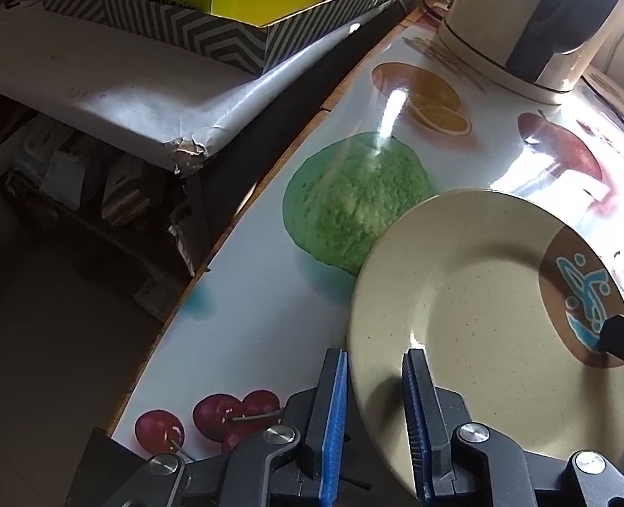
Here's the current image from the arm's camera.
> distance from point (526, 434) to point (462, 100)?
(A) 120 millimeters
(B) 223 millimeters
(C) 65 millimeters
B
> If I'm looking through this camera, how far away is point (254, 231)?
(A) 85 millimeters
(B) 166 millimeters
B
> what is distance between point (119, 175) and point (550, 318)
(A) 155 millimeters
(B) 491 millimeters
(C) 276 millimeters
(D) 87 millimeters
B
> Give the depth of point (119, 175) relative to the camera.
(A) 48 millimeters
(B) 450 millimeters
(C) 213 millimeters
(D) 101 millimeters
B
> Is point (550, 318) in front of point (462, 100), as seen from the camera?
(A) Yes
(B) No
A
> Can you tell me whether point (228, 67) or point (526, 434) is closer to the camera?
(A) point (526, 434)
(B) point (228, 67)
A
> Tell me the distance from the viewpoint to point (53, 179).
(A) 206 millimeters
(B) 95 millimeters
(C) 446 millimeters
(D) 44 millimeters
C
